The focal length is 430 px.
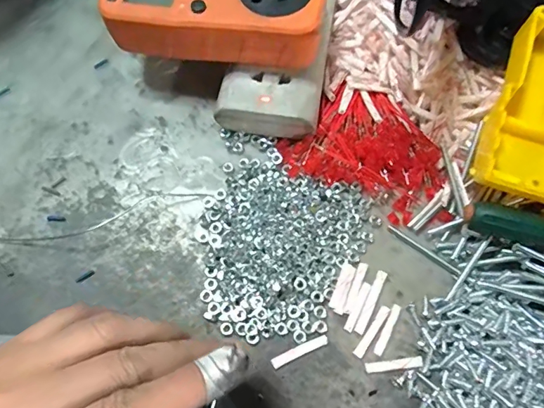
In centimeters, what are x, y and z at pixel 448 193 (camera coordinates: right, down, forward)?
(10.4, -0.6, 25.4)

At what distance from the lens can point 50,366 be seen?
0.156m

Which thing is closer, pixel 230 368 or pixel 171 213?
pixel 230 368

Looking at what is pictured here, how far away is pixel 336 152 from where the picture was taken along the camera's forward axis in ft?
0.859

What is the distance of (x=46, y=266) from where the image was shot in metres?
0.249

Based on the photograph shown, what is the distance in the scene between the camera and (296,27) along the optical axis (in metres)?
0.234

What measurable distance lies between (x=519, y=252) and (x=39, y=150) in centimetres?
29.7

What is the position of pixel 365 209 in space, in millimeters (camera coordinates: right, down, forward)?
(57, 4, 262)

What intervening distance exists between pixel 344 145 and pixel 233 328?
125 millimetres

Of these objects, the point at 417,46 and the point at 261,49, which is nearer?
the point at 261,49

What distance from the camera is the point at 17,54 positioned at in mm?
304

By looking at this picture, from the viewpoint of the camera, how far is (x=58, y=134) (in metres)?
0.281

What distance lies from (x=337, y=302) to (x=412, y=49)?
0.562 feet

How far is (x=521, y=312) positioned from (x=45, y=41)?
0.353 metres

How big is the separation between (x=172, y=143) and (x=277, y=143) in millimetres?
68

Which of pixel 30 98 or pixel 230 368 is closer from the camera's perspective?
pixel 230 368

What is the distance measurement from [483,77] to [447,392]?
0.195 m

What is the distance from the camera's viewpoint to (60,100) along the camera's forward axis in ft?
0.957

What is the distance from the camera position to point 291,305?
0.783 feet

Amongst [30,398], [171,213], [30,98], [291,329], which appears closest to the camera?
[30,398]

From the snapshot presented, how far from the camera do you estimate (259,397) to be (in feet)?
0.739

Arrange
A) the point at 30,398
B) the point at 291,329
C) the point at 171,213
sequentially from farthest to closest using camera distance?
the point at 171,213 → the point at 291,329 → the point at 30,398

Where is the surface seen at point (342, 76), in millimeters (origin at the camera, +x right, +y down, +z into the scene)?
(46, -83, 280)
